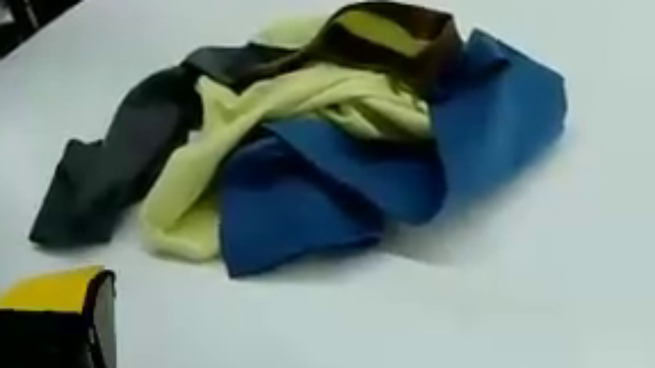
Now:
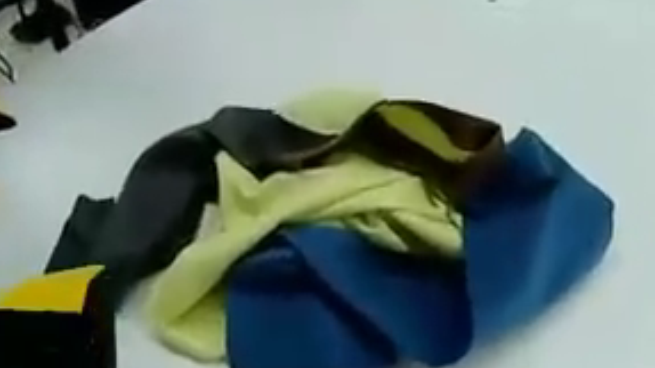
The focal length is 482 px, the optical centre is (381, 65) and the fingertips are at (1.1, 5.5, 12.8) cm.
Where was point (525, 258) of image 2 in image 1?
[489, 131]
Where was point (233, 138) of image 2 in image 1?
[212, 66]
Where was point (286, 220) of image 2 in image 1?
[267, 115]
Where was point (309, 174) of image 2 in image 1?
[284, 77]
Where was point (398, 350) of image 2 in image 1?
[381, 213]
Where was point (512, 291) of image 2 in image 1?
[481, 160]
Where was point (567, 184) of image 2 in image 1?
[518, 65]
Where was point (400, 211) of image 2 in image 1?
[369, 97]
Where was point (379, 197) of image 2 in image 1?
[350, 88]
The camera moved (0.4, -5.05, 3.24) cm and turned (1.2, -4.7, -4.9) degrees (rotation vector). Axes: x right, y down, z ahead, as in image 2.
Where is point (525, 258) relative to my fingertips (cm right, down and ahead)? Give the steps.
In image 1: (489, 131)
Lens distortion: too large to triangulate
Estimated depth ~ 20.5 cm
Right of the camera ~ 6.7 cm
Down from the camera ~ 9.0 cm
Offset = (right, down, depth) - fingertips = (6.7, 9.0, 20.5) - (1.1, 5.5, 12.8) = (5.6, 3.5, 7.7) cm
Between the fingers? no
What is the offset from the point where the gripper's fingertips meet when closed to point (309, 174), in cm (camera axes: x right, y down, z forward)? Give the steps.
In image 1: (284, 77)
Lens distortion: small
With the camera's turn undone = (284, 77) rotated by (-1.2, 4.7, 4.9) degrees = (323, 80)
Shift in y = 80 - 174 = -94 px
Pixels from centre = 80 - 65 = 15 px
Depth = (focal length * move down - pixels from centre * move ahead) / shift = (482 * (-5.05) - 15 * 3.24) / (-94) = (-2434.1 - 48.6) / (-94) = -2482.7 / (-94) = 26.4 cm
Right of the camera = (x - centre x) * depth / focal length = (309 - 381) * 26.4 / 482 = -3.9 cm
Down from the camera = (y - centre y) * depth / focal length = (174 - 65) * 26.4 / 482 = 6.0 cm
Offset = (right, down, depth) - fingertips = (-3.9, 6.0, 26.4) - (1.1, 5.5, 12.8) = (-5.0, 0.5, 13.6) cm
Between the fingers? no
